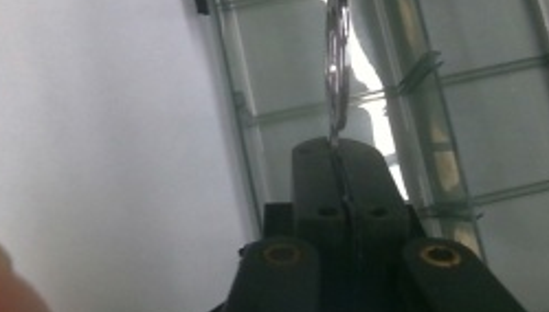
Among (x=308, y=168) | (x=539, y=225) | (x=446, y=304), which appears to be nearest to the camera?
(x=446, y=304)

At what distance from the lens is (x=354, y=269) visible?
0.078 metres

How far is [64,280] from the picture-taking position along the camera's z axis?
0.611 feet

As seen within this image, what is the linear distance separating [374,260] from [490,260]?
0.122 m

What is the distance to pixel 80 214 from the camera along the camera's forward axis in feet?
0.618

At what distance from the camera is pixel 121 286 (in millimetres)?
185

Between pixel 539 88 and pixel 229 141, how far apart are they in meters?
0.122

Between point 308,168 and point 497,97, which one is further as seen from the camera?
point 497,97

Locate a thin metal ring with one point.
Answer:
(337, 60)

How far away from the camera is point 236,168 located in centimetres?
18.6

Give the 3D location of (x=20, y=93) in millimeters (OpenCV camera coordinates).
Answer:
(-102, -25, 194)

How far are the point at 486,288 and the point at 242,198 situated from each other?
129mm

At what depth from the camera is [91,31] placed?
0.195 meters

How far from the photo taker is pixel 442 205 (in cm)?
17.7

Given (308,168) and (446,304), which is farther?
(308,168)

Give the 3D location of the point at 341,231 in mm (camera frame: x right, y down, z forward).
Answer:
(11, 12, 79)

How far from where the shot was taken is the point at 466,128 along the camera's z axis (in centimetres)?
18.2

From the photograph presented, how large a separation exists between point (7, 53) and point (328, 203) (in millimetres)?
171
